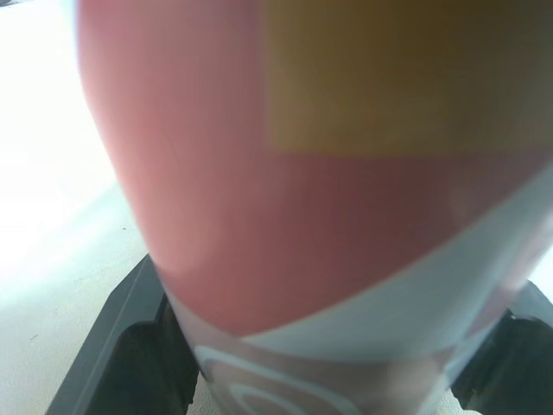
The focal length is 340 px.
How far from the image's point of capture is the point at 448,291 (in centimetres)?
5.7

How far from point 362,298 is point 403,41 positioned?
38 millimetres

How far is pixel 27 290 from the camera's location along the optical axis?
0.108 meters

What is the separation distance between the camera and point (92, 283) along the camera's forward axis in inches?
4.34

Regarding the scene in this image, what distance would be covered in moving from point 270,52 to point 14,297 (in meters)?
0.114

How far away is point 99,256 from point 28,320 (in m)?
0.027

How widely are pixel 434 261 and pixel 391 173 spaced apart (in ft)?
0.058

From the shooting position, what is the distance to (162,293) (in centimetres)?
6.5

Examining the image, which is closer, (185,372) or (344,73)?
(344,73)

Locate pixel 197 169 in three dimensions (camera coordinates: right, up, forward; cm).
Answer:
(-1.2, 0.6, 5.2)

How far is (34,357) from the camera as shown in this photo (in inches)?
3.72

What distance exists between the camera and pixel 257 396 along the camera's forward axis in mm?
62

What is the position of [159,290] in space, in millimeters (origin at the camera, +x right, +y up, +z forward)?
(-23, -16, 66)

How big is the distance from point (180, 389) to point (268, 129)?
0.055 m

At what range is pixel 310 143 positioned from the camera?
46 millimetres

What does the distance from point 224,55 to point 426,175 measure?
0.104 feet

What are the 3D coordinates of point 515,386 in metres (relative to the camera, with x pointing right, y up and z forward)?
(0.044, -0.033, 0.061)

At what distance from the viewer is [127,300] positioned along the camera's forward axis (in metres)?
0.064

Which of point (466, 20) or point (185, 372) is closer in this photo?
point (466, 20)

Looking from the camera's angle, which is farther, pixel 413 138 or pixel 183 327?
pixel 183 327

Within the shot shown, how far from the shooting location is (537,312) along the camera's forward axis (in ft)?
0.199
